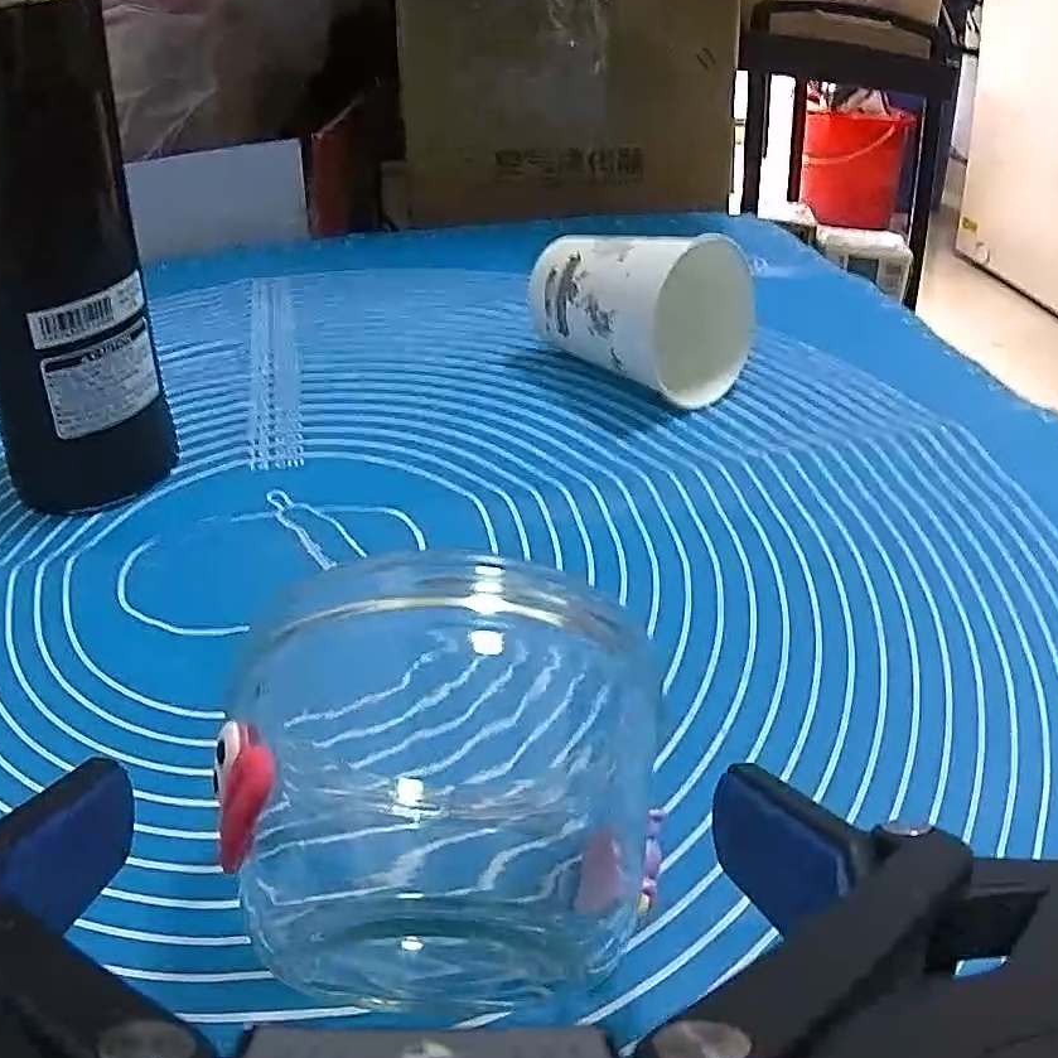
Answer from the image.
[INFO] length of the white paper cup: 96 mm
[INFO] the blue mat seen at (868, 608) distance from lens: 266 mm
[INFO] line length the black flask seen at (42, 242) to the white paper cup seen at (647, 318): 219 mm
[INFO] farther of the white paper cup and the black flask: the white paper cup
